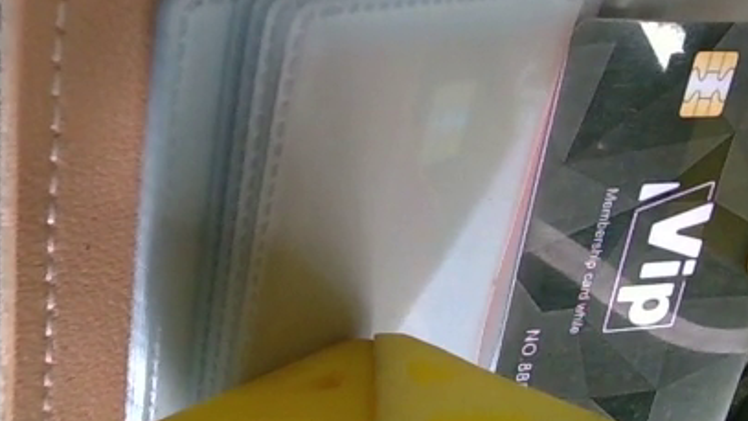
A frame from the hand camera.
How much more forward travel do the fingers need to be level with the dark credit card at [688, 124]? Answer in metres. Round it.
About 0.03 meters

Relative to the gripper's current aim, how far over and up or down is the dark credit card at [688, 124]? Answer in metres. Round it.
Right 0.05 meters, then up 0.02 meters

